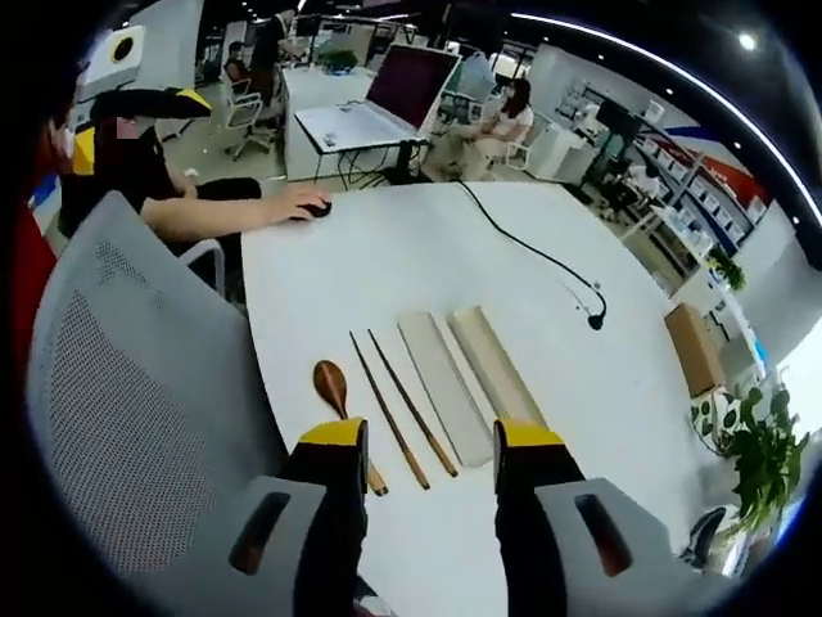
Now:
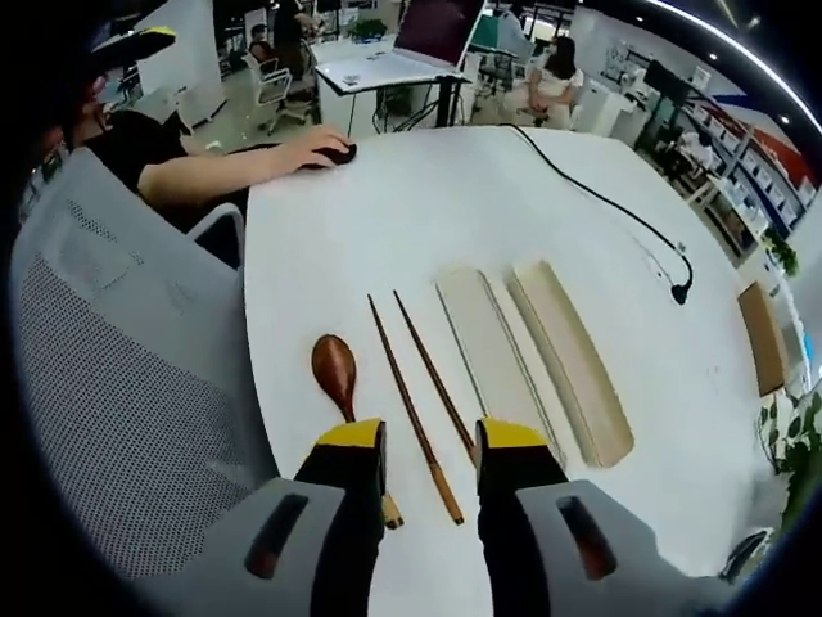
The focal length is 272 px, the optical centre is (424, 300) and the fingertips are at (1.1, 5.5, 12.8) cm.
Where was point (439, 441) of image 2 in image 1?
[408, 434]
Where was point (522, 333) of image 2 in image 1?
[462, 361]
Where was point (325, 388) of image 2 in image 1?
[325, 397]
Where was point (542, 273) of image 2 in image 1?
[475, 314]
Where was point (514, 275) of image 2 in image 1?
[453, 316]
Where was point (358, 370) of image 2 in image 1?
[347, 386]
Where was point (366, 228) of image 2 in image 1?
[343, 277]
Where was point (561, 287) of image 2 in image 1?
[489, 324]
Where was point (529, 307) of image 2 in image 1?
[466, 341]
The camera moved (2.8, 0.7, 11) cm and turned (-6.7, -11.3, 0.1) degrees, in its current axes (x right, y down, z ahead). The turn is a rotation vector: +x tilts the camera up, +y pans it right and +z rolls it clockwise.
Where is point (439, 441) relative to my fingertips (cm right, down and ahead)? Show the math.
In image 1: (408, 434)
Lens distortion: too large to triangulate
Depth ~ 20.7 cm
Right of the camera ~ 1.3 cm
Down from the camera ~ 11.9 cm
Offset = (right, down, depth) - fingertips = (1.3, 11.9, 20.7) - (1.1, 5.5, 12.8) = (0.2, 6.4, 7.9) cm
Between the fingers? no
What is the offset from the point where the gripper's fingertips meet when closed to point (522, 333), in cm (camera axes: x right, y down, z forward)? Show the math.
In image 1: (462, 361)
Lens distortion: small
Corrected for the turn = (462, 361) rotated by (6.7, 11.3, -0.1) degrees = (518, 330)
Disparity in x = 518 - 522 = -4 px, too small to triangulate
Depth ~ 26.4 cm
Right of the camera ~ 10.0 cm
Down from the camera ~ 3.4 cm
Offset = (right, down, depth) - fingertips = (10.0, 3.4, 26.4) - (1.1, 5.5, 12.8) = (8.9, -2.1, 13.6) cm
Between the fingers? no
